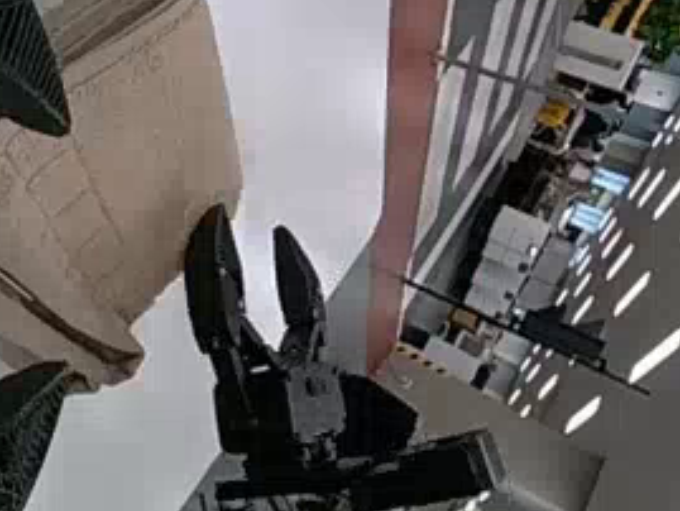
**Question:** Depth check: is point 122,173 in front of point 380,150 from the camera's point of view? (yes/no)
**Answer:** yes

**Question:** Would you say point 671,365 lies more than 300 cm from where the camera is? (yes/no)
**Answer:** yes

**Question:** Pick the farther one: point 638,190 or point 633,476. Tell me briefly.
**Answer:** Point 638,190, I'd say.

**Question:** distance from point 388,115 to point 671,365? Tell me briefly.
**Answer:** ~341 cm

**Question:** Would you say point 388,115 is behind point 441,92, depth-wise, from the camera's view? (yes/no)
**Answer:** no

**Question:** How far apart are point 638,190 and point 441,92 in real space, point to point? Answer in a sentence.
**Answer:** It comes to 513 cm.

**Question:** Using depth, how far is point 122,173 from point 633,476? Tell me briefly.
**Answer:** Roughly 514 cm in a straight line.

